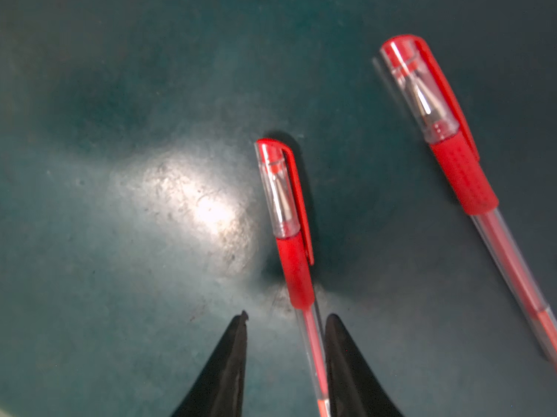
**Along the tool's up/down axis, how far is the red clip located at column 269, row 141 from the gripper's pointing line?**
Up 6.0 centimeters.

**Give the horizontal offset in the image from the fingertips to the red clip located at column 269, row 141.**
Left 0.5 centimeters.

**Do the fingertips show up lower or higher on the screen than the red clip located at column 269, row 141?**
Lower.

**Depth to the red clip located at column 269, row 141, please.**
Around 9.7 centimeters.

